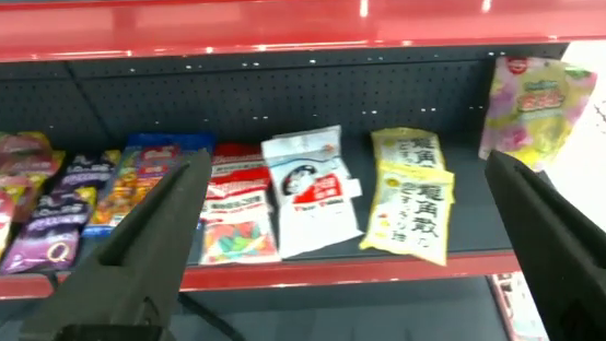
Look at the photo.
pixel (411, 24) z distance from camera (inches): 10.7
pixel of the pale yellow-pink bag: (537, 107)
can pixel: no can visible
